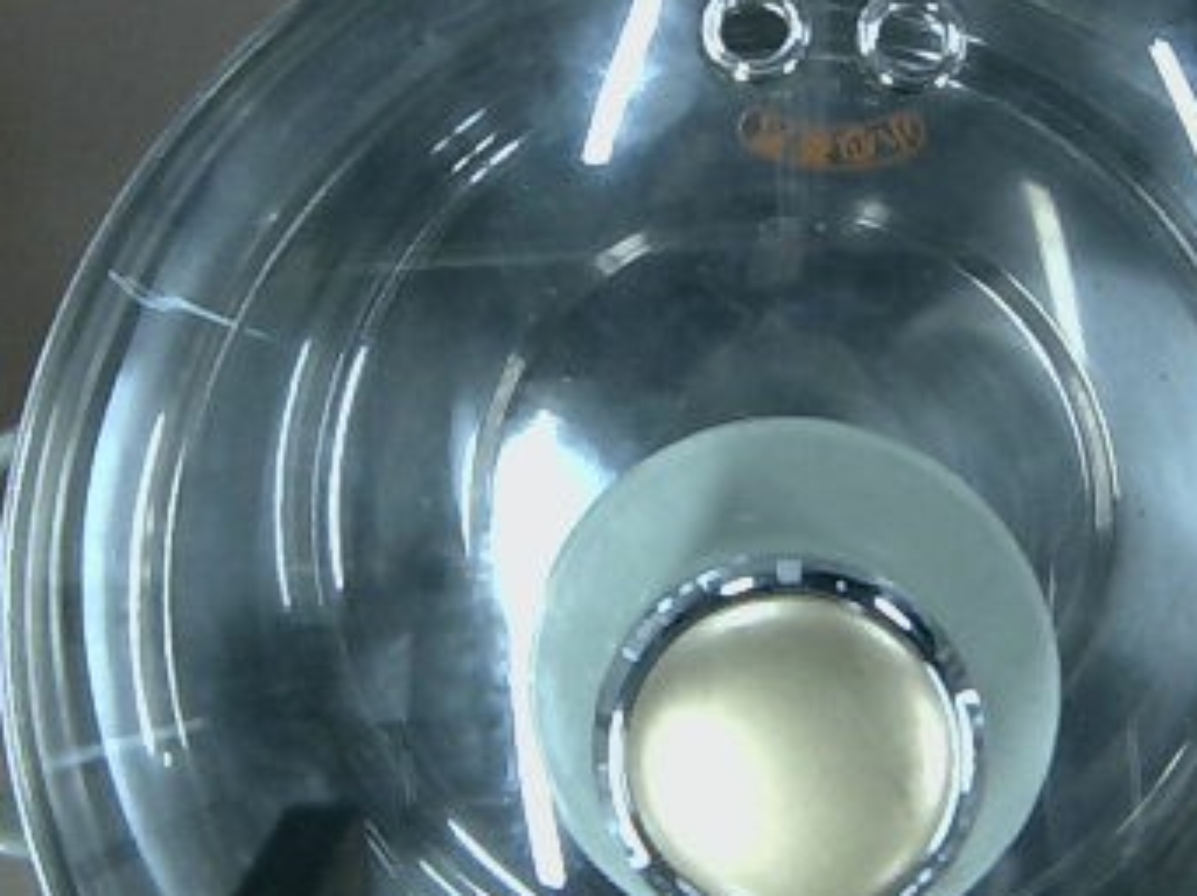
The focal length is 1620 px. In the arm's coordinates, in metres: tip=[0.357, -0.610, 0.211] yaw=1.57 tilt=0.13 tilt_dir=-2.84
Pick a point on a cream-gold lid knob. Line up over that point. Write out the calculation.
Cream-gold lid knob: pixel (792, 761)
Where the gripper would land: (848, 768)
Error right in the image ≈ -0.006 m
Error up in the image ≈ 0.001 m
Image right, in the arm's axes = (cos(yaw), sin(yaw)) = (cos(1.57), sin(1.57)) = (0.001, 1.000)
Image up, in the arm's axes = (-sin(yaw), cos(yaw)) = (-1.000, 0.001)
Move = error right × image right + error up × image up = -0.006 × (0.001, 1.000) + 0.001 × (-1.000, 0.001) = (-0.001, -0.006) m
Goal = tip + move = (0.357, -0.610) + (-0.001, -0.006) = (0.356, -0.616) m
Distance to move = √((-0.001)² + (-0.006)²) = 0.006 m
Already lined up (within 0.02 m)? 0.006 < 0.02, so yes
